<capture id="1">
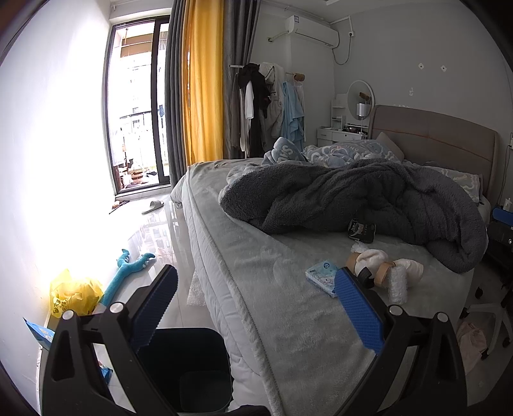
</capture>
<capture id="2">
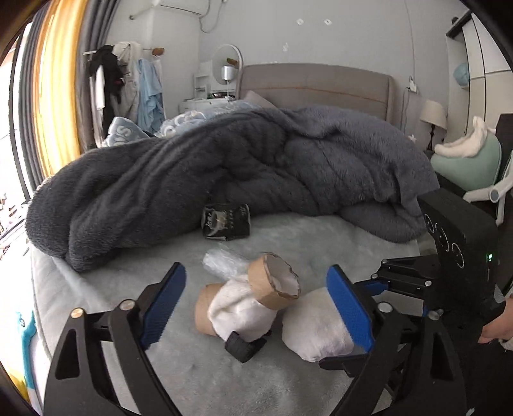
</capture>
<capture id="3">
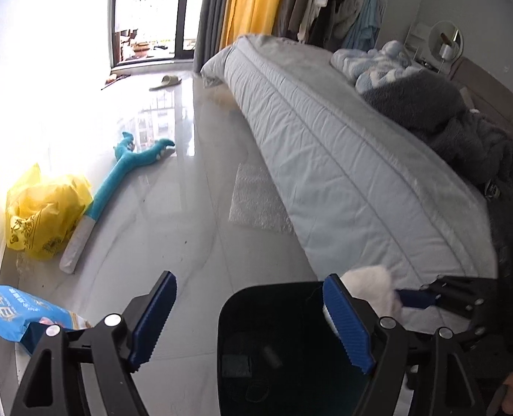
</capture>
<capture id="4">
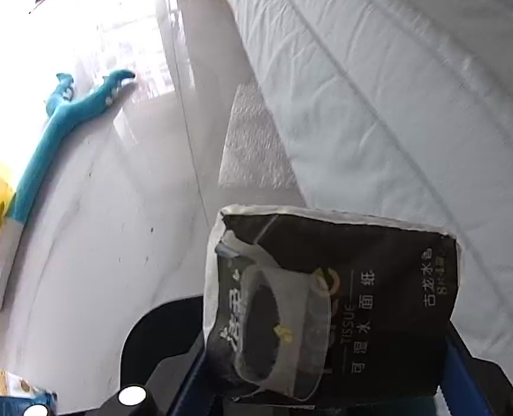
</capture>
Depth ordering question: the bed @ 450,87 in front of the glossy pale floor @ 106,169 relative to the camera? Yep
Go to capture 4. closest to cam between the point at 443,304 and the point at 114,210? The point at 443,304
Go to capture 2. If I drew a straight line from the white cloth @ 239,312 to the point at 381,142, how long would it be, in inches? 11 inches
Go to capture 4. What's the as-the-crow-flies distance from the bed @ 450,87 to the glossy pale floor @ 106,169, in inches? 27 inches
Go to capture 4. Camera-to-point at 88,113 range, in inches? 31 inches
